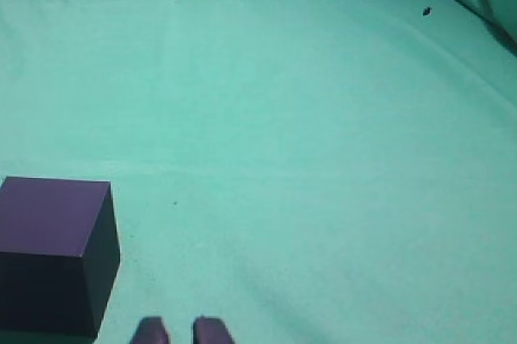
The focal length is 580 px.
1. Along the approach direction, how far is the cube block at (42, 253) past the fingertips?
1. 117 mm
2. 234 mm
1
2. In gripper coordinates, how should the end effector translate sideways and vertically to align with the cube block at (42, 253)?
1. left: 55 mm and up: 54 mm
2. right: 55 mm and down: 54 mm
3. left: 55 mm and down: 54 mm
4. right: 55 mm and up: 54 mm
3
